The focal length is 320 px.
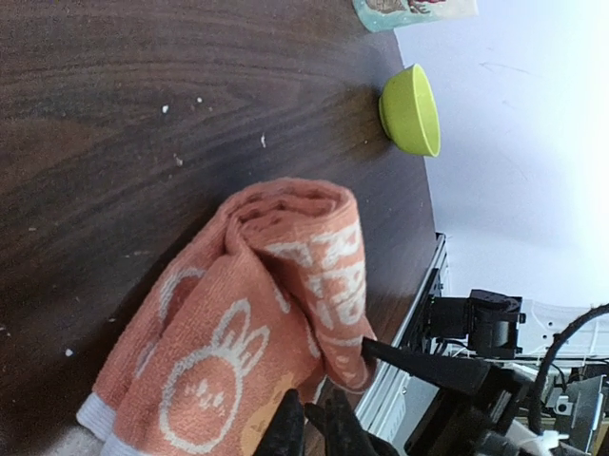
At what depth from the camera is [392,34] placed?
0.425m

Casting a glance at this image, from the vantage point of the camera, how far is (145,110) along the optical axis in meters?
0.118

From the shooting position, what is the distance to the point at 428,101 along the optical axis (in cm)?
37.0

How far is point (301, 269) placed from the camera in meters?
0.136

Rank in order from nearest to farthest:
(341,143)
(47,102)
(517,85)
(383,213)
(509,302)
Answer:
(47,102), (341,143), (383,213), (509,302), (517,85)

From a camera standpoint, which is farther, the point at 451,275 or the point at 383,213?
the point at 451,275

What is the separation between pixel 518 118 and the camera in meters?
0.453

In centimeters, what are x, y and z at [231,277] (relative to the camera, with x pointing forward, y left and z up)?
(12.9, 3.3, -1.7)

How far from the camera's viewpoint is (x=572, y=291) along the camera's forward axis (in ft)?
1.683

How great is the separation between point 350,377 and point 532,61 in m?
0.566

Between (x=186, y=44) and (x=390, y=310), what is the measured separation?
319 millimetres

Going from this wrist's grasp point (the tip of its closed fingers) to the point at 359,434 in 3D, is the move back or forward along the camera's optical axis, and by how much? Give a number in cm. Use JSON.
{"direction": "back", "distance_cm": 2.7}

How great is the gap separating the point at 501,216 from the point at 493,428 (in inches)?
20.18

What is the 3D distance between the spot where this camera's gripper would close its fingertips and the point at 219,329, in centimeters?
5.0

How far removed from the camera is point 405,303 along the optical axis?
396 millimetres

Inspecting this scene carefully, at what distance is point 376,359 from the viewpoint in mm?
172

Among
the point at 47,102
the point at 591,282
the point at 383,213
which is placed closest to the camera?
the point at 47,102

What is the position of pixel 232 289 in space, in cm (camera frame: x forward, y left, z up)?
(12.8, 3.3, -2.1)

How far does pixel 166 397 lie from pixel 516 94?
60.9 centimetres

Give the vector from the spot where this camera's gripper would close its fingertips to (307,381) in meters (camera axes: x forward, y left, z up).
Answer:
(0.086, 0.004, -0.034)

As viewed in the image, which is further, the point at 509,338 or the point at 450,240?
the point at 450,240

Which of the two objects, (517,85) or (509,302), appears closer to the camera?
(509,302)

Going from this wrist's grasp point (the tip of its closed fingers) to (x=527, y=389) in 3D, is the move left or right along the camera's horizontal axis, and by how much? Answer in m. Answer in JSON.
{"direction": "right", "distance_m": 0.110}

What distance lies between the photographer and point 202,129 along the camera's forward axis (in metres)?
0.145

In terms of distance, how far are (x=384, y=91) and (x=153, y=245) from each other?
0.299m

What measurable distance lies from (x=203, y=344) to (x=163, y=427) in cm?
3.6

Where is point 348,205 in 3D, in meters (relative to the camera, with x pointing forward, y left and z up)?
(0.132, -0.015, 0.013)
